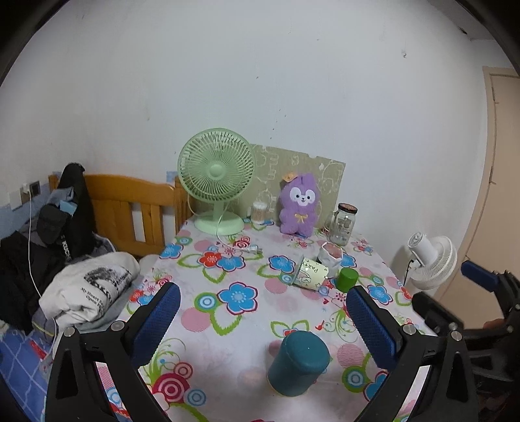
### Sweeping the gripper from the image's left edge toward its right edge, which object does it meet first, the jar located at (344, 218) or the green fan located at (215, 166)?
the green fan

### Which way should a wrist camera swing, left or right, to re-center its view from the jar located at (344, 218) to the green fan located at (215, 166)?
left

